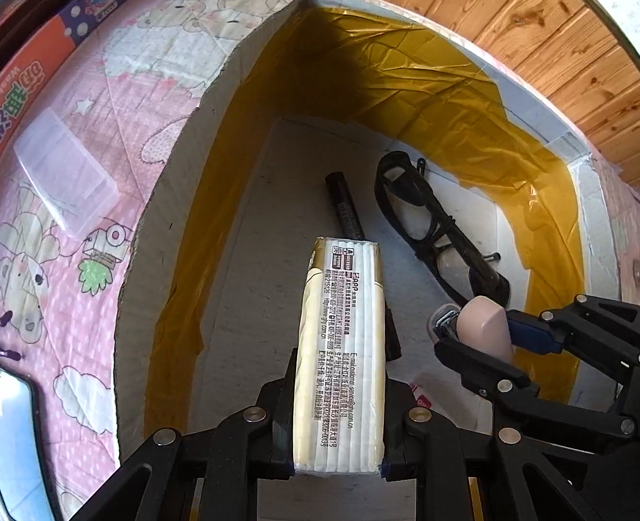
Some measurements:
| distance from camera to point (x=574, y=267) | 0.151 m |
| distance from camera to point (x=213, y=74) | 0.218 m |
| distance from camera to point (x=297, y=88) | 0.179 m |
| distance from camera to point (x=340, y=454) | 0.062 m |
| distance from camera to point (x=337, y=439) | 0.065 m |
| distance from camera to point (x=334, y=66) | 0.158 m |
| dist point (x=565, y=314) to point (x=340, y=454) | 0.129 m |
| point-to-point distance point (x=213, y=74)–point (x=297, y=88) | 0.102 m |
